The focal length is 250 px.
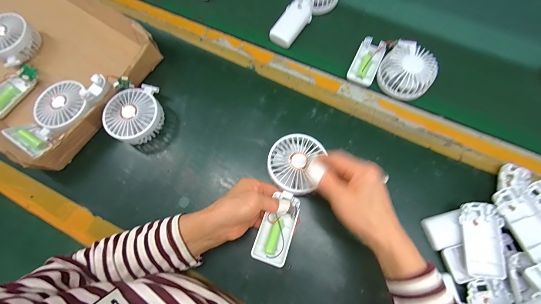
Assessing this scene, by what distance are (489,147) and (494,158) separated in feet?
0.062

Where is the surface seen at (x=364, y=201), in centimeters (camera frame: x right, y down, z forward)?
(9.3, 4.9, 24.6)

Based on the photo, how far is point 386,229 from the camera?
0.238 meters

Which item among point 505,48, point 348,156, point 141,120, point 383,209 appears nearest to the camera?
point 383,209

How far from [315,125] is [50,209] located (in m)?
0.456

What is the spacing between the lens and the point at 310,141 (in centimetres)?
37.0

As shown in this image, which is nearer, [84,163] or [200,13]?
[84,163]

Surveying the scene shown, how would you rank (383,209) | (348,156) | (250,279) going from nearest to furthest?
(383,209) < (348,156) < (250,279)

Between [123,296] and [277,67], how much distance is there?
39.5 centimetres

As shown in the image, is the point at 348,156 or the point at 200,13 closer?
the point at 348,156

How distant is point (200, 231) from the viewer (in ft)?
1.003

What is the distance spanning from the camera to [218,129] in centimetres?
42.5

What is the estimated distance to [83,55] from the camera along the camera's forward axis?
1.644ft

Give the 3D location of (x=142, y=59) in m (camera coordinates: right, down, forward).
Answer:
(-0.220, -0.159, 0.428)

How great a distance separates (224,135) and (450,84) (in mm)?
504

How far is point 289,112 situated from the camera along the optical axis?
1.404 feet

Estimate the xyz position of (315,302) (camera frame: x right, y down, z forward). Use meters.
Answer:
(0.063, 0.209, 0.344)

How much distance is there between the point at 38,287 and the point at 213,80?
0.358 meters

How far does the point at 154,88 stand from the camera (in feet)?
1.411

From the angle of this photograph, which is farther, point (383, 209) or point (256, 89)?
point (256, 89)

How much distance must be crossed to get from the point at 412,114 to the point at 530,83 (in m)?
0.277

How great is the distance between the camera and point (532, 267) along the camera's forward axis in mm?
314

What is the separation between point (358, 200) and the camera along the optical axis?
24.8 centimetres
